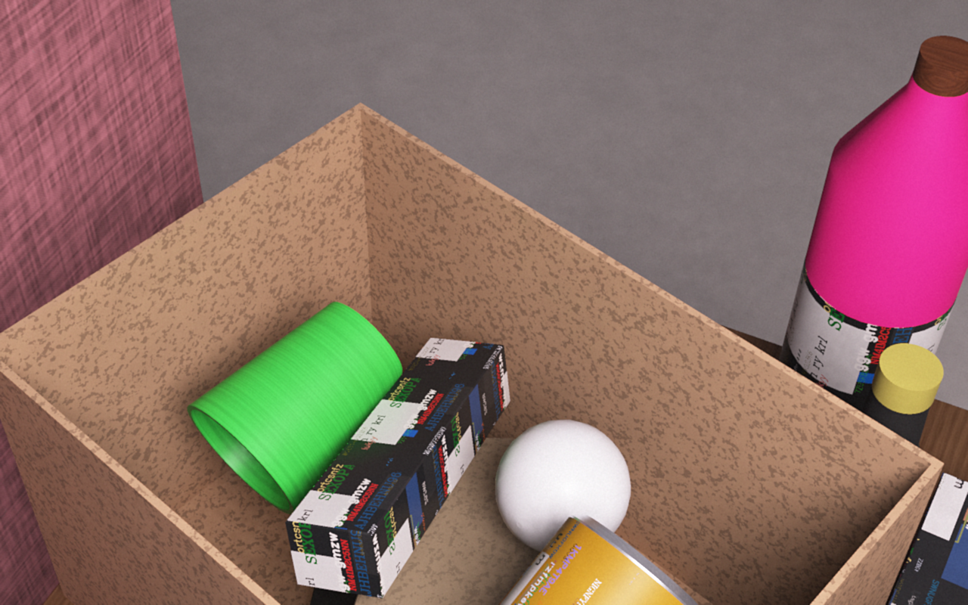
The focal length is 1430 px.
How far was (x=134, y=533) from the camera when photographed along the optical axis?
676 mm

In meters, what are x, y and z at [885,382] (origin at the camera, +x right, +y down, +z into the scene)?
(0.190, 0.038, 0.679)

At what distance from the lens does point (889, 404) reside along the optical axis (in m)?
0.684

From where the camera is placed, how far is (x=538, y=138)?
7.113 ft

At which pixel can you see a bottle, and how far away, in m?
(887,231), 0.755 m

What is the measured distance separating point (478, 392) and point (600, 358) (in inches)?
2.82

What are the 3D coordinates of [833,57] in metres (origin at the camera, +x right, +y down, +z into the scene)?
(0.565, -0.396, 2.321)

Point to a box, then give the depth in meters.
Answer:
(398, 469), 0.709 meters

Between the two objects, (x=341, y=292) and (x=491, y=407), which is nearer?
(x=491, y=407)

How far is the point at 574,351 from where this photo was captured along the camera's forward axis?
80.8 cm

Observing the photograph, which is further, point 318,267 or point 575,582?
point 318,267

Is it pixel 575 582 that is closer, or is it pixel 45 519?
pixel 575 582

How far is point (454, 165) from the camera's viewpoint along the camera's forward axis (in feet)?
2.596

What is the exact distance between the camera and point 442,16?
7.803 ft

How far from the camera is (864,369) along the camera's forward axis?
831mm

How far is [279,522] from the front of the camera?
887 mm

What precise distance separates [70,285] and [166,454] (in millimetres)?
259

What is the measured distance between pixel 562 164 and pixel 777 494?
55.61 inches

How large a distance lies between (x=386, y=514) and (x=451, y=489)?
80 mm
